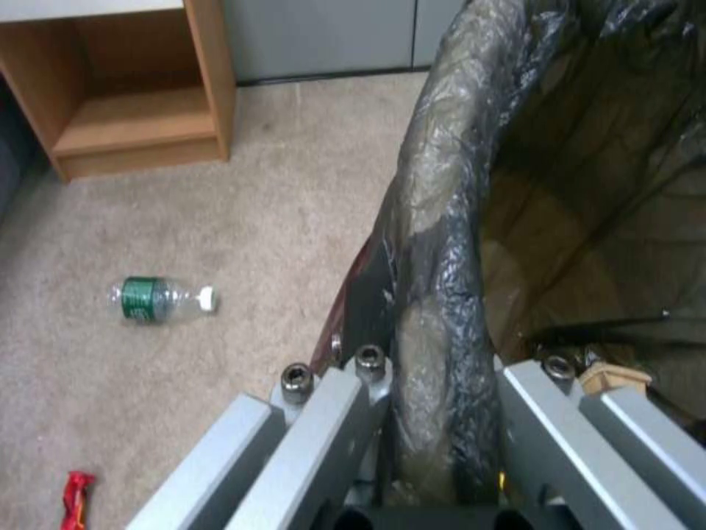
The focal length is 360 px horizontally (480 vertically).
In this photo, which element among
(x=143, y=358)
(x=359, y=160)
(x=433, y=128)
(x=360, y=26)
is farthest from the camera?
(x=360, y=26)

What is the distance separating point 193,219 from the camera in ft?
2.523

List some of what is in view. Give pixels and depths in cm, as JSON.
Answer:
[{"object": "red wrapper", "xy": [76, 500], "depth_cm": 46.3}, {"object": "green bottle", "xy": [158, 299], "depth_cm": 60.0}]

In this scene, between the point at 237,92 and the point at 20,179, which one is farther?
the point at 237,92

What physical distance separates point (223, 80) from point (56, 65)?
14.56 inches

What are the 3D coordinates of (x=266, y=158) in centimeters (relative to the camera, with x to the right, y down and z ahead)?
(-21.4, -20.5, 88.6)

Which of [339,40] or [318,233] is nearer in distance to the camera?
[318,233]

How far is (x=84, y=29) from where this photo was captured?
0.929 m

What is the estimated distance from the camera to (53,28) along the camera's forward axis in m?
0.825

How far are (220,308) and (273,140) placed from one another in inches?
16.61

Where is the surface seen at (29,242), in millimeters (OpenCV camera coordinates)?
(-672, -42, 737)

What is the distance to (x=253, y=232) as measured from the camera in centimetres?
74.3

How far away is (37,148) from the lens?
0.870 metres

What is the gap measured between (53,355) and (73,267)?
160mm

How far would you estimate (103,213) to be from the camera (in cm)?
78.1

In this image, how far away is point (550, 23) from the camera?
0.479 feet

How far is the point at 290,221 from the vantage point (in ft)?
2.488

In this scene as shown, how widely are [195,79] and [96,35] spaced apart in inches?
10.28
